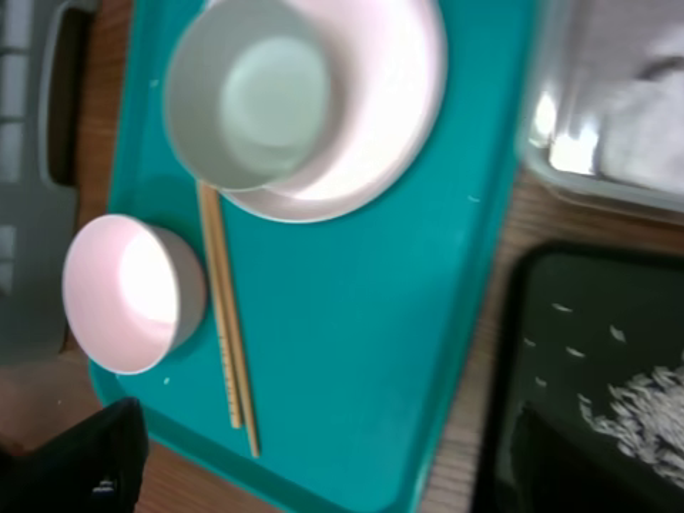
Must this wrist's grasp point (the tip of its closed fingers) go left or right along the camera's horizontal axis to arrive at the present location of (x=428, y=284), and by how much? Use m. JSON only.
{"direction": "right", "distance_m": 0.058}

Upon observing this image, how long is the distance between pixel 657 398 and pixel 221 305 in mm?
286

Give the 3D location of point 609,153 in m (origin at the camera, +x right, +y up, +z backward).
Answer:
(0.126, 0.049, -0.221)

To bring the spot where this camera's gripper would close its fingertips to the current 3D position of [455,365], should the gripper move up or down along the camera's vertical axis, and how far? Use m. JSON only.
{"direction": "down", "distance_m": 0.032}

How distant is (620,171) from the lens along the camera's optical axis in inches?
8.52

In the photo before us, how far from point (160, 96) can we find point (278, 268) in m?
0.174

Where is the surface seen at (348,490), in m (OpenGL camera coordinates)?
(0.004, -0.169, -0.333)

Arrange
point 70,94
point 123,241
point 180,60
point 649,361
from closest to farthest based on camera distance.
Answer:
point 649,361 < point 180,60 < point 123,241 < point 70,94

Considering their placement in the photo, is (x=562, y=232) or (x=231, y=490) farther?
(x=231, y=490)

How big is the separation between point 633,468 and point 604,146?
202 mm

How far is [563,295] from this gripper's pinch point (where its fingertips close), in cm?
21.8

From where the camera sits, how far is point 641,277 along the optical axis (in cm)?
25.3

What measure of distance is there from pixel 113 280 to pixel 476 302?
290mm

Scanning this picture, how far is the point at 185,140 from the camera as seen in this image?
0.311 metres

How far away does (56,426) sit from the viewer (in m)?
0.450

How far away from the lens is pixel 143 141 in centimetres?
37.9

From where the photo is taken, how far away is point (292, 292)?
33.7 cm

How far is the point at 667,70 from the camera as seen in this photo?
0.210 m

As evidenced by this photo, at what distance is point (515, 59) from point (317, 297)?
19.5 centimetres

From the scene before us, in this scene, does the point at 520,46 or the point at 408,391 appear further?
the point at 408,391

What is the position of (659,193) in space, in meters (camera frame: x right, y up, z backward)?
(0.147, 0.029, -0.217)

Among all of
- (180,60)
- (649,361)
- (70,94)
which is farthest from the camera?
(70,94)

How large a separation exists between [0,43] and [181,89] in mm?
161

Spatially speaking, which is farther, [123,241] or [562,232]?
[123,241]

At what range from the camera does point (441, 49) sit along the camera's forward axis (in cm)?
28.5

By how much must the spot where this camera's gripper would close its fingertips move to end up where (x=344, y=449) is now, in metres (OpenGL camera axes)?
(0.005, -0.104, -0.237)

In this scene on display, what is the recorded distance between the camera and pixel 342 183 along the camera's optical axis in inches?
12.04
